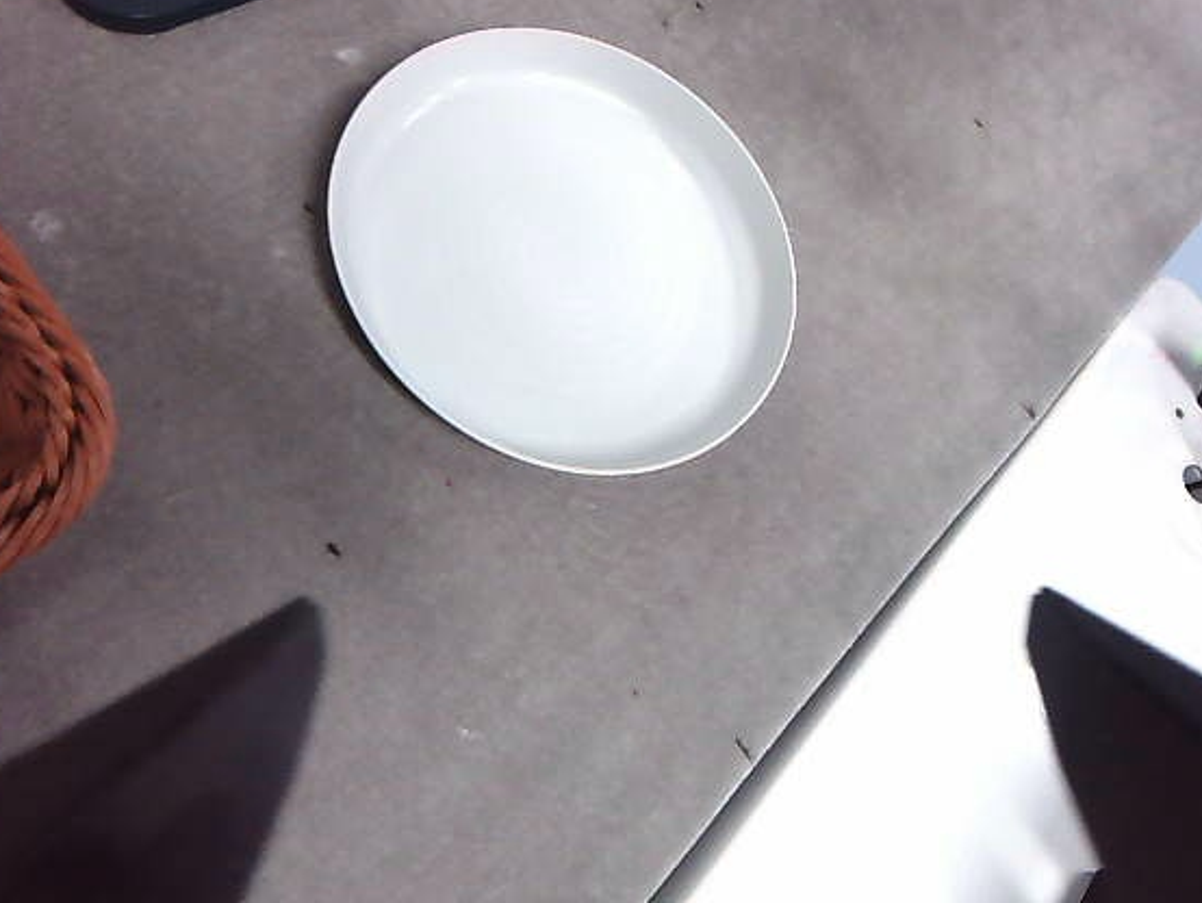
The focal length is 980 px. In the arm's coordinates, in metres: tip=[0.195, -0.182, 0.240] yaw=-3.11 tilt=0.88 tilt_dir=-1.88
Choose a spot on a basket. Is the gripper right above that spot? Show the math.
Basket: pixel (42, 424)
Spot straight below the gripper: (420, 773)
Error right in the picture ≈ -0.109 m
Error up in the picture ≈ 0.071 m
Picture right, in the arm's axes = (cos(yaw), sin(yaw)) = (cos(-3.11), sin(-3.11)) = (-1.000, -0.032)
Picture up, in the arm's axes = (-sin(yaw), cos(yaw)) = (0.032, -1.000)
Move = error right × picture right + error up × picture up = -0.109 × (-1.000, -0.032) + 0.071 × (0.032, -1.000) = (0.111, -0.068) m
Target = tip + move = (0.195, -0.182) + (0.111, -0.068) = (0.306, -0.250) m
Length of the move = √(0.111² + (-0.068)²) = 0.130 m
Lined up (within 0.02 m)? 0.130 ≥ 0.02, so no
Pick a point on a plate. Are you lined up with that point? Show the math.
Plate: pixel (558, 239)
Spot straight below the gripper: (420, 773)
Error right in the picture ≈ 0.030 m
Error up in the picture ≈ 0.195 m
Picture right, in the arm's axes = (cos(yaw), sin(yaw)) = (cos(-3.11), sin(-3.11)) = (-1.000, -0.032)
Picture up, in the arm's axes = (-sin(yaw), cos(yaw)) = (0.032, -1.000)
Move = error right × picture right + error up × picture up = 0.030 × (-1.000, -0.032) + 0.195 × (0.032, -1.000) = (-0.024, -0.196) m
Target = tip + move = (0.195, -0.182) + (-0.024, -0.196) = (0.171, -0.378) m
Length of the move = √((-0.024)² + (-0.196)²) = 0.197 m
Lined up (within 0.02 m)? 0.197 ≥ 0.02, so no
